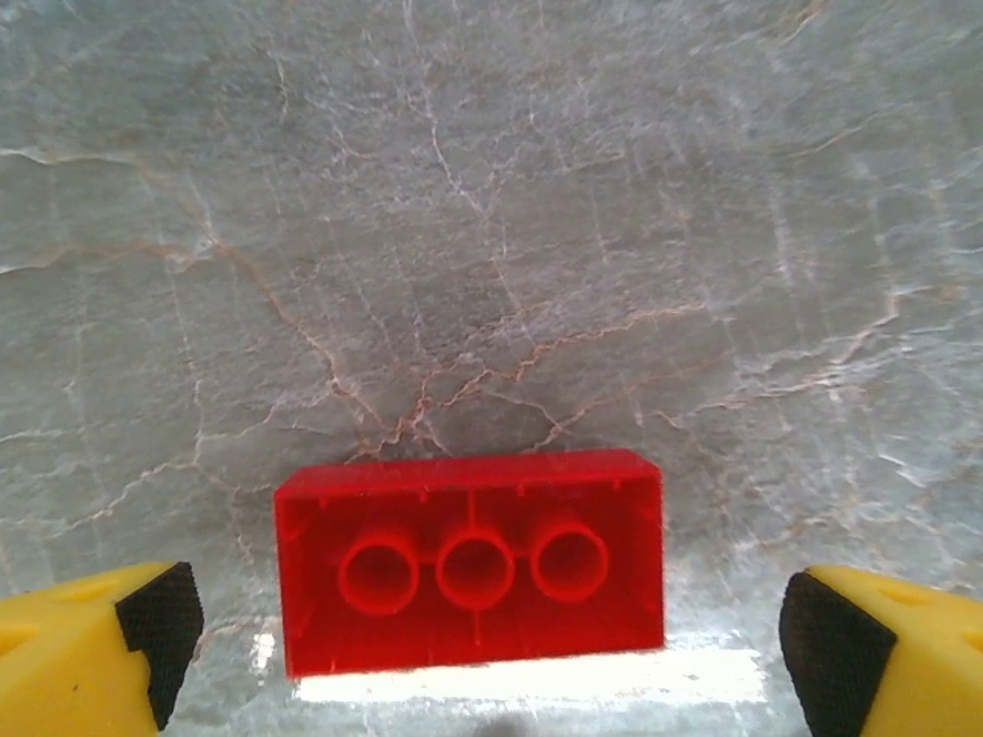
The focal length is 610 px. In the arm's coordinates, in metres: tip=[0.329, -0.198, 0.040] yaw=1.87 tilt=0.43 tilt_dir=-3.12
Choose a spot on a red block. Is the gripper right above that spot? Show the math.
Red block: pixel (446, 561)
Where the gripper would land: (486, 573)
Offset right in the picture ~ -0.007 m
Offset up in the picture ~ 0.002 m
Picture right, in the arm's axes = (cos(yaw), sin(yaw)) = (cos(1.87), sin(1.87)) = (-0.295, 0.956)
Picture up, in the arm's axes = (-sin(yaw), cos(yaw)) = (-0.956, -0.295)
Move = offset right * picture right + offset up * picture up = -0.007 * (-0.295, 0.956) + 0.002 * (-0.956, -0.295) = (0.000, -0.007) m
Goal = tip + move = (0.329, -0.198) + (0.000, -0.007) = (0.329, -0.205) m
Distance to move = sqrt(0.000**2 + (-0.007)**2) = 0.007 m
Lined up (within 0.02 m)? 0.007 < 0.02, so yes
